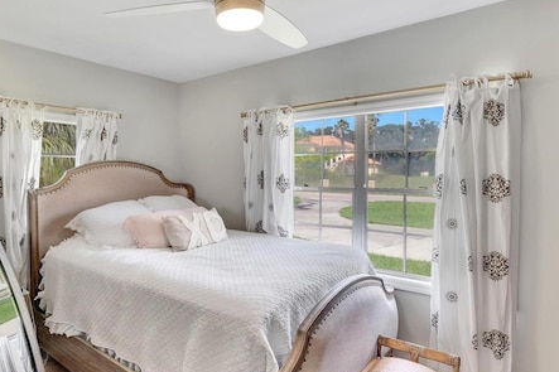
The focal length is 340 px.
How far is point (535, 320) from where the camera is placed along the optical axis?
2208 millimetres

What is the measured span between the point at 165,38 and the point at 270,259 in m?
1.79

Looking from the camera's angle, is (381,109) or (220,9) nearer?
(220,9)

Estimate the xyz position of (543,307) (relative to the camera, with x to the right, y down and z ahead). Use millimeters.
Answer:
(1486, 689, 2187)

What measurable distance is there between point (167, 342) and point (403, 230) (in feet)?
6.06

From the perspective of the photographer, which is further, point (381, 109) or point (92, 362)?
point (381, 109)

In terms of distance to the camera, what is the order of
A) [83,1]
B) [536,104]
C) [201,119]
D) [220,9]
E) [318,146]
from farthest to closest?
1. [201,119]
2. [318,146]
3. [536,104]
4. [83,1]
5. [220,9]

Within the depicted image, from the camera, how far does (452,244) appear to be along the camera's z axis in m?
2.30

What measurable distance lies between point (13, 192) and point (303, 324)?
2.23 m

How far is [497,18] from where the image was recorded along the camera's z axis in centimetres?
223

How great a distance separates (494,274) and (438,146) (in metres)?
0.82

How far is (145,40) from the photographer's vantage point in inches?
97.7

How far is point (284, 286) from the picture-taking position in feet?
5.52

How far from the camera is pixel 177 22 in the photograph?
2.19m

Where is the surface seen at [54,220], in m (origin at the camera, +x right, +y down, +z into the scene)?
(-1.77, 0.27, 2.47)

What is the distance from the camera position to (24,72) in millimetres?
2424

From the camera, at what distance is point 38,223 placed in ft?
7.73

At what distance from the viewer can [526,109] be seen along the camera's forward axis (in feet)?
7.19

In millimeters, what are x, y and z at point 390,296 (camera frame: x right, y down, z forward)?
(712, 730, 2390)

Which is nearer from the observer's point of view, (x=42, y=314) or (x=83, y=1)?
(x=83, y=1)

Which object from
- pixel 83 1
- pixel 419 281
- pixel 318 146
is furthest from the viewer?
pixel 318 146

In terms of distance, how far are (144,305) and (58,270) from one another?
3.06 feet

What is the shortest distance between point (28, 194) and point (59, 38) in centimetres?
120
